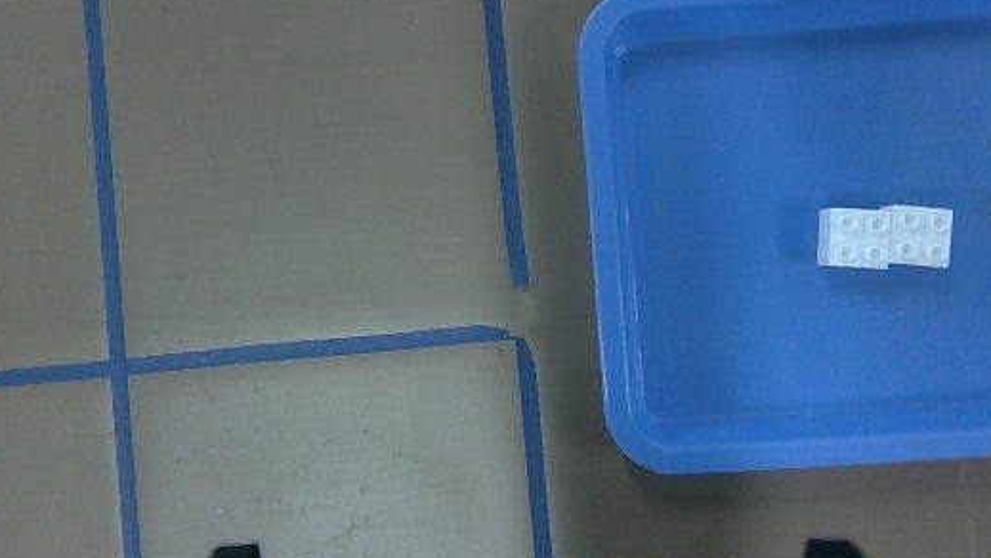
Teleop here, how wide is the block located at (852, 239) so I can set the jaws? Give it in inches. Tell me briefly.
Around 1.5 inches across.
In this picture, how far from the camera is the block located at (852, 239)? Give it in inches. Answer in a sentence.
The block located at (852, 239) sits about 19.1 inches away.
